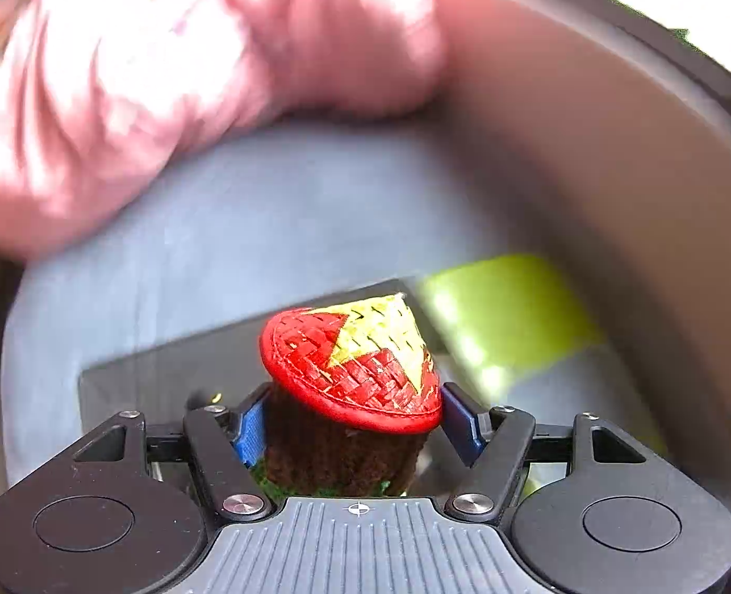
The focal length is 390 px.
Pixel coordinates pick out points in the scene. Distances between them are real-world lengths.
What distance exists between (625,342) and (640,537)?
1.879 ft

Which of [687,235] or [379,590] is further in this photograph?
[687,235]

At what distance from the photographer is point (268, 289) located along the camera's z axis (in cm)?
47.5

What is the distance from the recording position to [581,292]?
54.4 centimetres

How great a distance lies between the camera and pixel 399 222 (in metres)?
0.571

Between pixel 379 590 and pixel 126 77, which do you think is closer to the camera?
pixel 379 590

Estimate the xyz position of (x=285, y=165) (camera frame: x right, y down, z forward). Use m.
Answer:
(-0.130, -0.216, 0.613)

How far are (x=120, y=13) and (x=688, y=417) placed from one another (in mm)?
970

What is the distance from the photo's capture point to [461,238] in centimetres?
57.1

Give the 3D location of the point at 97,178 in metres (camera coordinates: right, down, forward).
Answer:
(-0.353, -0.159, 0.418)

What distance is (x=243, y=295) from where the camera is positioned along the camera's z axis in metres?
0.465

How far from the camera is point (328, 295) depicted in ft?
1.582

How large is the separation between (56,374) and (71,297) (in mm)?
112

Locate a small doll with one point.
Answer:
(352, 370)

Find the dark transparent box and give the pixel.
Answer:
(174,364)

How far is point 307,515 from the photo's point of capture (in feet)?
0.198

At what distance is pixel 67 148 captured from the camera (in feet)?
1.209

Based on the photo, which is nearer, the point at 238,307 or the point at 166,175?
the point at 238,307

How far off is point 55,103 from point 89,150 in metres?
0.089
